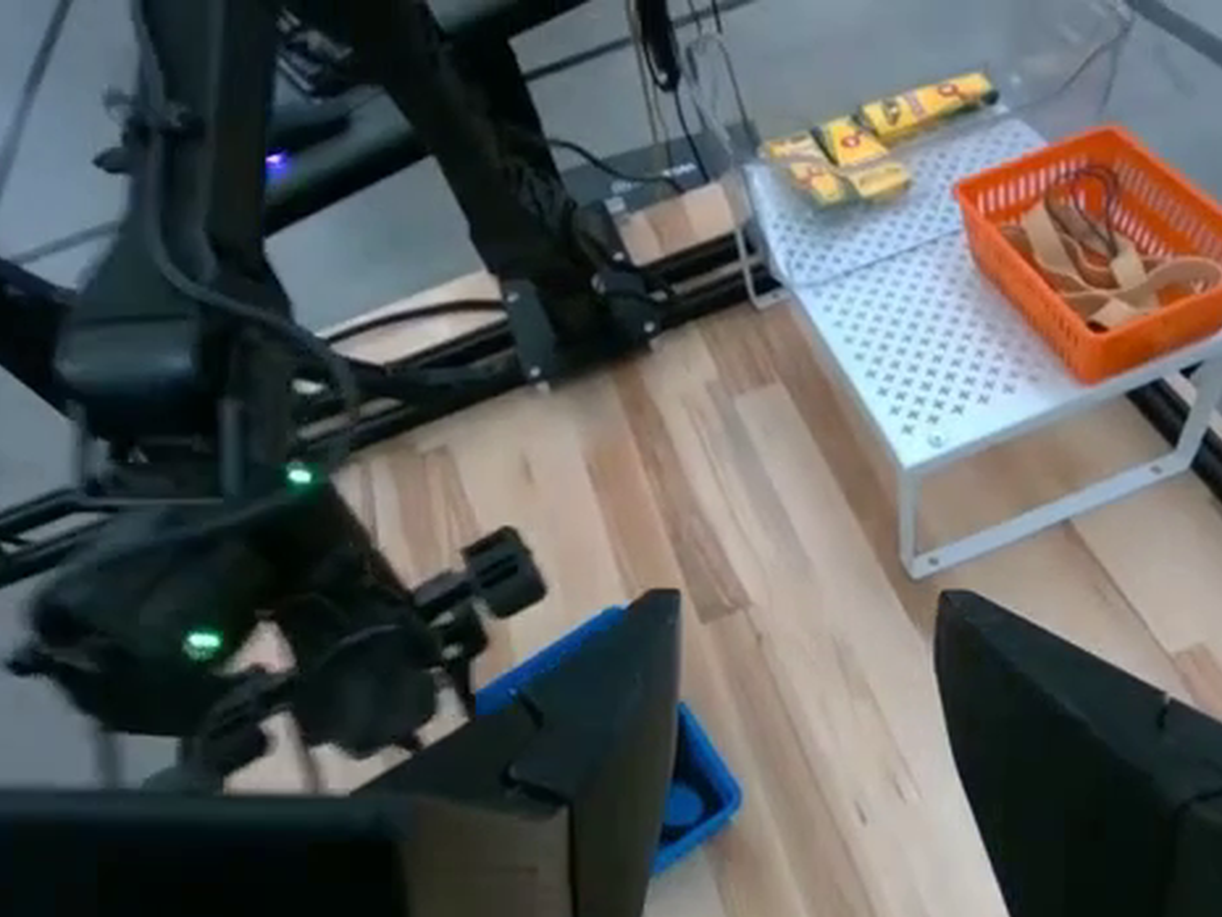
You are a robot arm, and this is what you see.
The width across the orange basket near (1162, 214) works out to 157 mm.
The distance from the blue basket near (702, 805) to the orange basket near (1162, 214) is 450 mm.
